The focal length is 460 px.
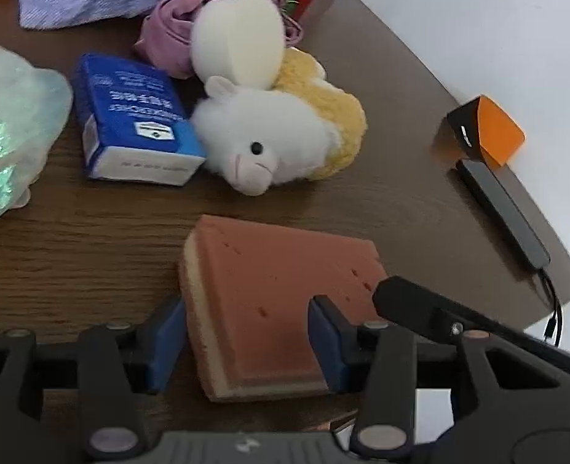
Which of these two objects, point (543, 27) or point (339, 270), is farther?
point (543, 27)

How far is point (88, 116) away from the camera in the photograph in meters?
0.20

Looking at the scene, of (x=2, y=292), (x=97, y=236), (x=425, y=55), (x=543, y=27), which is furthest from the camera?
(x=425, y=55)

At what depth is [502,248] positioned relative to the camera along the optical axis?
0.44m

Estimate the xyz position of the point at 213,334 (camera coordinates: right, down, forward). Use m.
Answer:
(-0.024, 0.035, 0.153)

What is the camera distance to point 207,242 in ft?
0.55

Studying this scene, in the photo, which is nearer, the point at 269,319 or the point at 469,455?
the point at 469,455

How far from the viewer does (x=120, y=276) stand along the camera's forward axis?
0.18 meters

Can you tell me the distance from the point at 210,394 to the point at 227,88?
0.506 feet

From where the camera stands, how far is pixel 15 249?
0.16 metres

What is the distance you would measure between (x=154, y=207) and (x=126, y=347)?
127 millimetres

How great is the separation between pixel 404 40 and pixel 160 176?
2.584 feet

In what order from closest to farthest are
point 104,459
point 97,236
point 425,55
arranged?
point 104,459
point 97,236
point 425,55

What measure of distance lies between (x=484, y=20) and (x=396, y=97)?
1.128 ft

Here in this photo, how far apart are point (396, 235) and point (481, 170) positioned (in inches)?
9.88

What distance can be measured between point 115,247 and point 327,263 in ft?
0.30

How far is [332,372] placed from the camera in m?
0.11

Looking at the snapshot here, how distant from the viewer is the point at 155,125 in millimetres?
208

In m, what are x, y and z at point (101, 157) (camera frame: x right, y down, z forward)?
(-0.081, -0.032, 0.189)

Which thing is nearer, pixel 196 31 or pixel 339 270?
pixel 339 270

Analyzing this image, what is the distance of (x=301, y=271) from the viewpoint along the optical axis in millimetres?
185

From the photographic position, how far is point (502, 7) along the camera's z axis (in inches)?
26.68

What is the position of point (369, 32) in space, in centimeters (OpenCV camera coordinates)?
(14.7, -33.1, 71.5)
